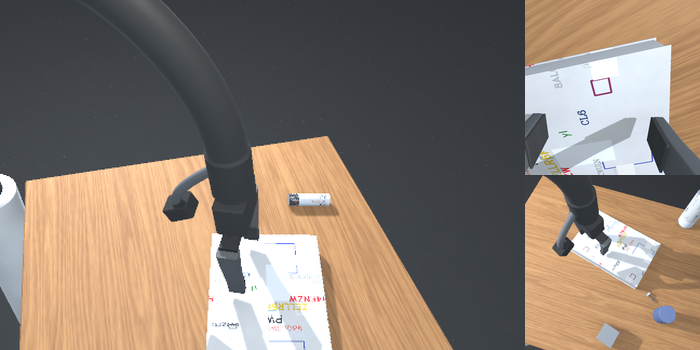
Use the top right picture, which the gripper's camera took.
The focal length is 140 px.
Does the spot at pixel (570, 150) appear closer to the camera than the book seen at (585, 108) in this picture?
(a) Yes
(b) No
b

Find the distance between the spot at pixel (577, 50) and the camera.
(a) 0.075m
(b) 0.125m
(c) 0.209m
b

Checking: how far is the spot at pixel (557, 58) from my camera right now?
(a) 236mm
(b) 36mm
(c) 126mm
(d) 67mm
c

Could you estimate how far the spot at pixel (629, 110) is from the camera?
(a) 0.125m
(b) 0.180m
a

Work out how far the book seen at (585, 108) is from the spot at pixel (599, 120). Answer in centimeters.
1.8cm

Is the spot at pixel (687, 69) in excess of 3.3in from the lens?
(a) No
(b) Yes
b

